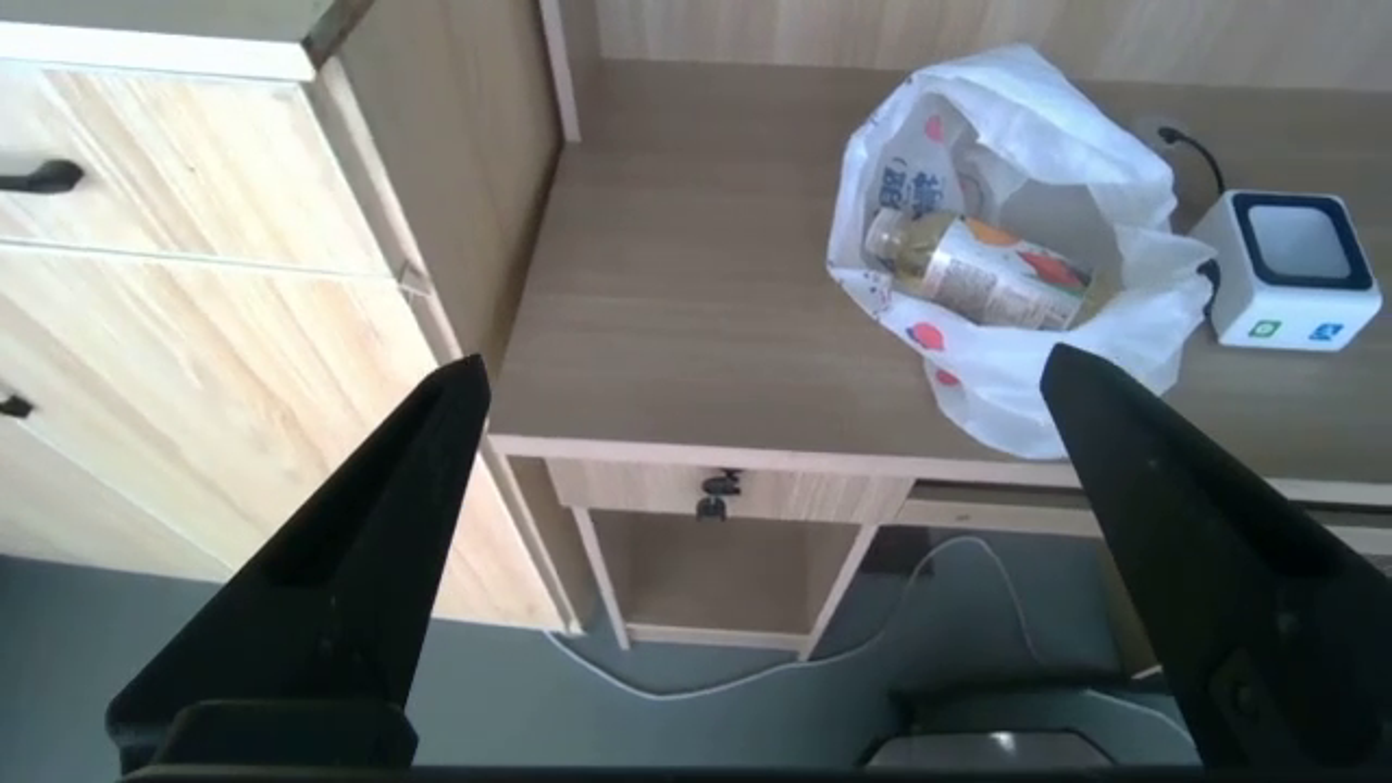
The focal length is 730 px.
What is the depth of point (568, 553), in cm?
94.2
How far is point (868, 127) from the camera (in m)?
0.529
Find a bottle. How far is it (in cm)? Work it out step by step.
Position in the image: (968, 268)
Endpoints: (871, 228), (1077, 313)
Size in pixels = √((1077 − 871)² + (313 − 228)²) = 223 px
Physical size ≈ 16.1 cm
Depth = focal length × physical size ÷ size in pixels = 730 × 16.1 ÷ 223 = 52.7 cm
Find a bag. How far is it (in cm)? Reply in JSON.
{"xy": [988, 144], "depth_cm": 60.1}
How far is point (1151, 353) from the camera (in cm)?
45.6
